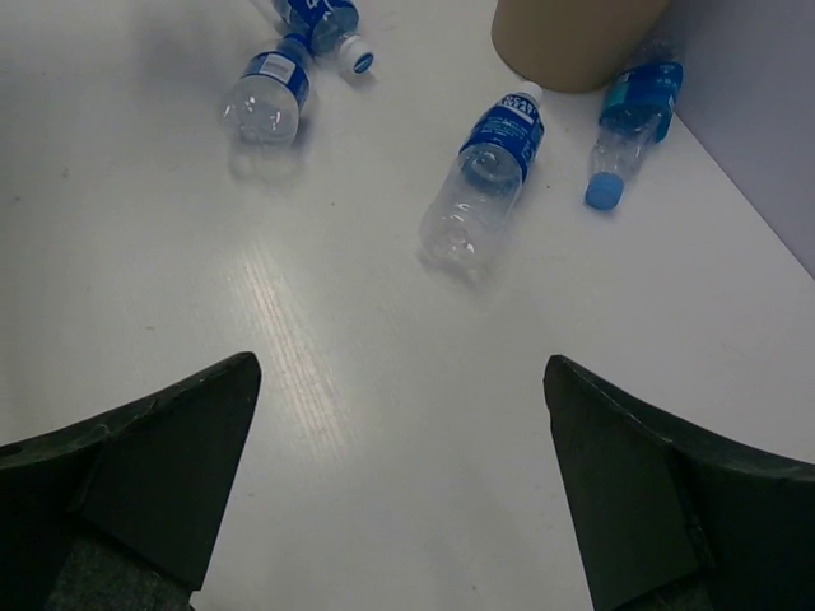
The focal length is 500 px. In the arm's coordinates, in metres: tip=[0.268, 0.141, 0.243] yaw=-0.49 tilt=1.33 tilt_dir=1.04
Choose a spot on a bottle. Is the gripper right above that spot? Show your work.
Bottle: pixel (462, 223)
Going straight down, the gripper lands at: (352, 470)
Error right in the image ≈ 0.080 m
Error up in the image ≈ 0.206 m
Image right, in the arm's axes = (cos(yaw), sin(yaw)) = (cos(-0.49), sin(-0.49)) = (0.882, -0.471)
Image up, in the arm's axes = (-sin(yaw), cos(yaw)) = (0.471, 0.882)
Move = error right × image right + error up × image up = 0.080 × (0.882, -0.471) + 0.206 × (0.471, 0.882) = (0.168, 0.144) m
New position = tip + move = (0.268, 0.141) + (0.168, 0.144) = (0.436, 0.285) m
Length of the move = √(0.168² + 0.144²) = 0.221 m
Lined up (within 0.02 m)? 0.221 ≥ 0.02, so no
